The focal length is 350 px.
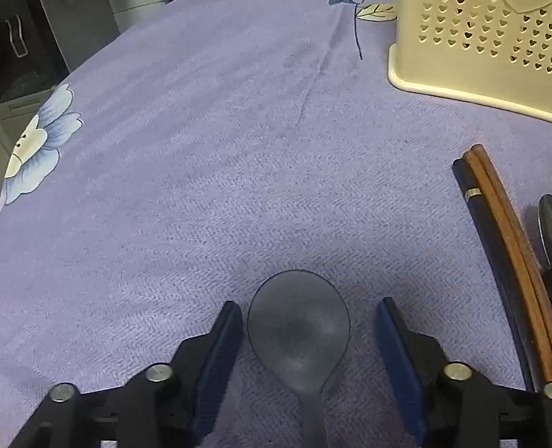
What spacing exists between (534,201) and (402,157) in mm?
75

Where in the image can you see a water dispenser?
(0, 29)

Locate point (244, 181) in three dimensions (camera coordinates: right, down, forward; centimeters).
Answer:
(-1.5, -2.0, 16.5)

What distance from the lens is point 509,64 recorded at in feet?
0.496

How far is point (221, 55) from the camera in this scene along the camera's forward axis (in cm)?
23.4

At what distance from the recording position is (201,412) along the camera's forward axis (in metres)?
0.072

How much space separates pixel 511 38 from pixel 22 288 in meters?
0.301

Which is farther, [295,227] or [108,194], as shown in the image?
[108,194]

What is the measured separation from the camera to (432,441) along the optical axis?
58 mm

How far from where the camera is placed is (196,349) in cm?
9.2

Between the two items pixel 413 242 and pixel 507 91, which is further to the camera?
pixel 507 91

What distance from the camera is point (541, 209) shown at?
121 millimetres

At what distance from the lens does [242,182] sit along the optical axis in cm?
16.5

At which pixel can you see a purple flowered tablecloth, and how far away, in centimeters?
(208, 157), 17.7 centimeters

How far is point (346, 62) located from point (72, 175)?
192 mm

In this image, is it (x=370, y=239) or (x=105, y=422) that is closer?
(x=105, y=422)

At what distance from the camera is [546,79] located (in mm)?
147

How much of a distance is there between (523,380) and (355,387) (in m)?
0.068

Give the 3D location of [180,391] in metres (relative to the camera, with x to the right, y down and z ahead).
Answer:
(-0.024, 0.041, 0.075)
